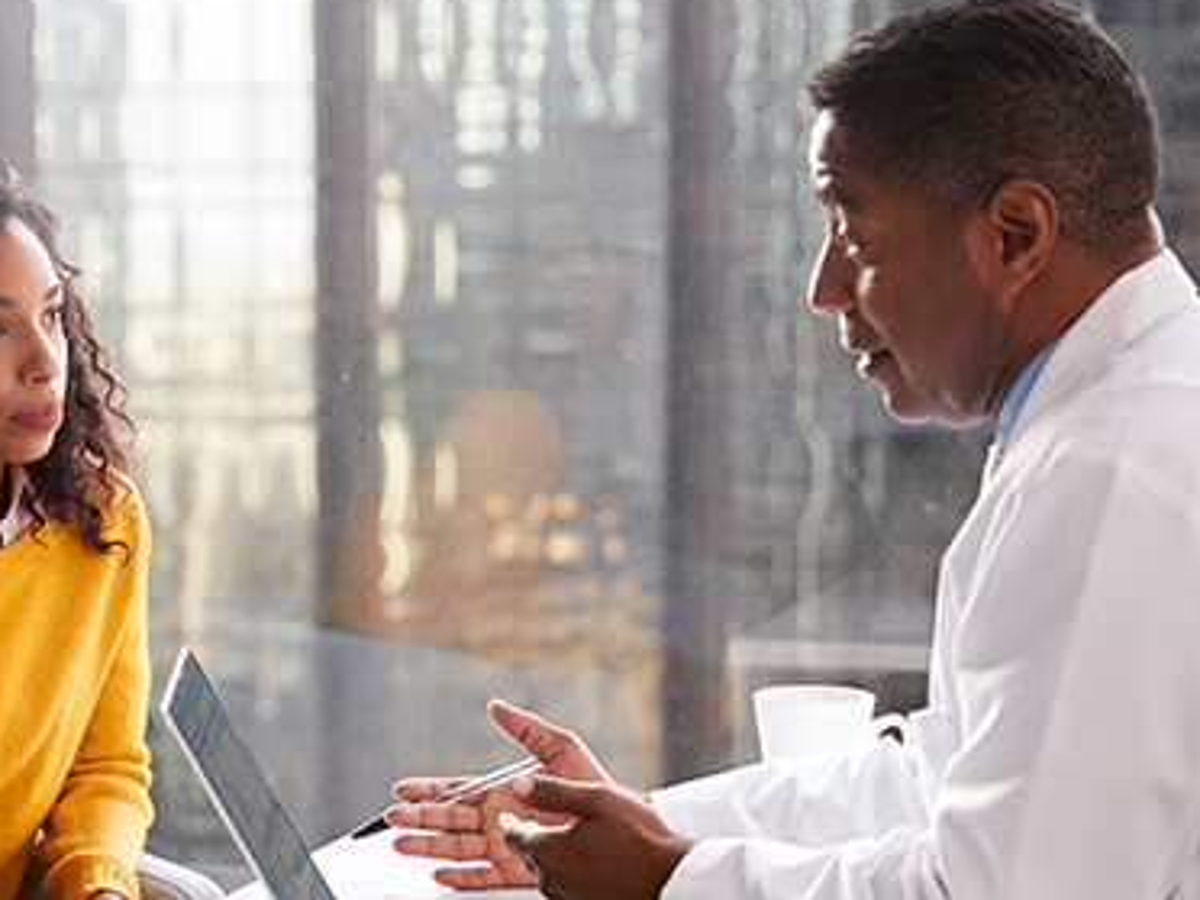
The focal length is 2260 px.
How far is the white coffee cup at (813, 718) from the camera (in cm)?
244.7
